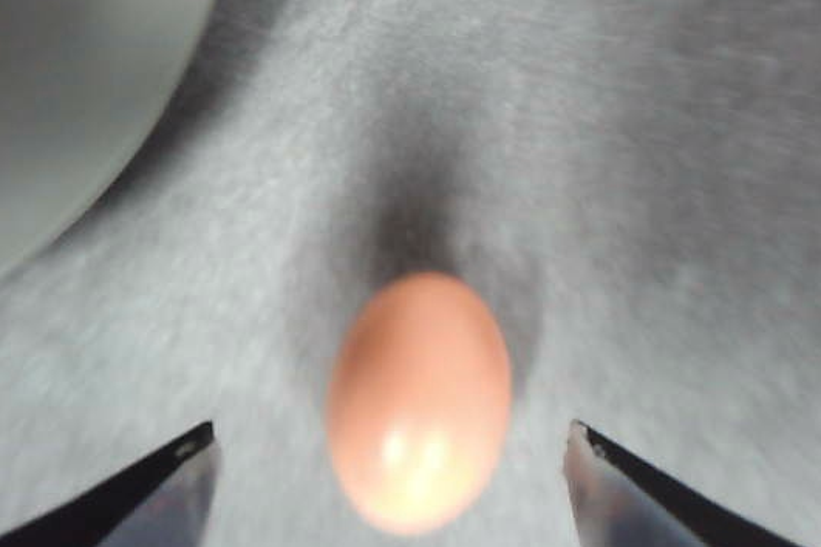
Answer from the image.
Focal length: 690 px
width of the egg? Tell me briefly.
roughly 0.043 meters
Estimate the camera's range to the egg. Tell me briefly.
Close to 0.150 meters.
I need the length of the egg. Answer in a sentence.
It comes to about 0.061 meters.
